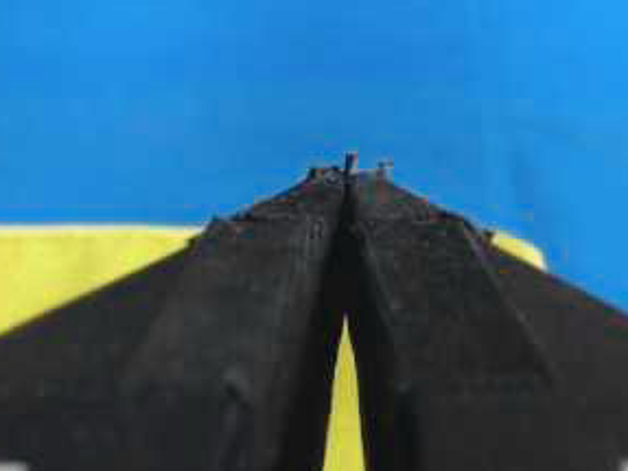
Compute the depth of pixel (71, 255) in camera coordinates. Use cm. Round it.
Maybe 53 cm.
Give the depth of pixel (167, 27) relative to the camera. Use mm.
Looks like 672 mm.
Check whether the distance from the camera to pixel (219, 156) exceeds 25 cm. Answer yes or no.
Yes
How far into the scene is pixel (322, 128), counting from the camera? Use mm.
Somewhere near 622 mm.
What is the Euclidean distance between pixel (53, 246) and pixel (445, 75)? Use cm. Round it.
My estimate is 21 cm.
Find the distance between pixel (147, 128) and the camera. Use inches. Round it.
I'd say 24 in.
